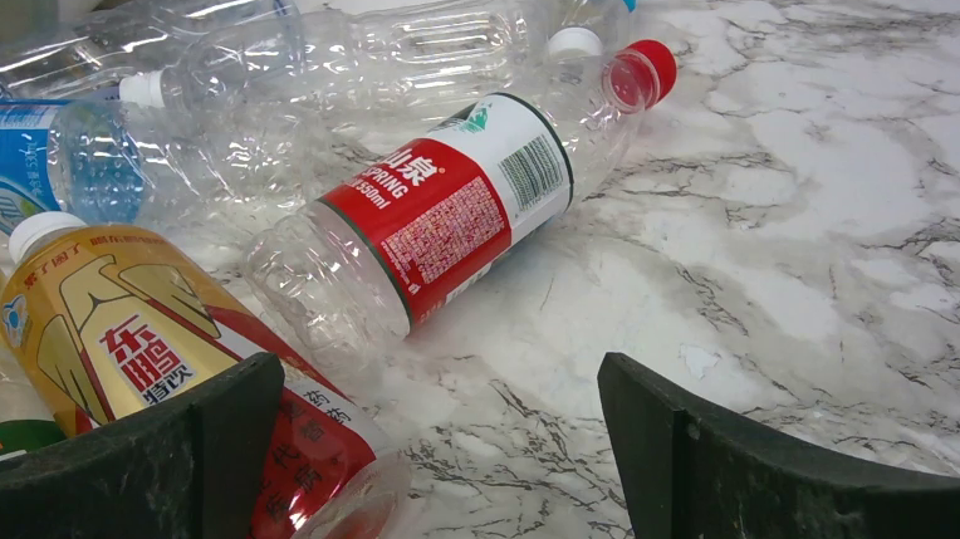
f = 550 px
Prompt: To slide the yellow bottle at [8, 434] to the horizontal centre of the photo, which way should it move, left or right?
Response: right

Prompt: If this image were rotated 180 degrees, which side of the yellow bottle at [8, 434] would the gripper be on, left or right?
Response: left

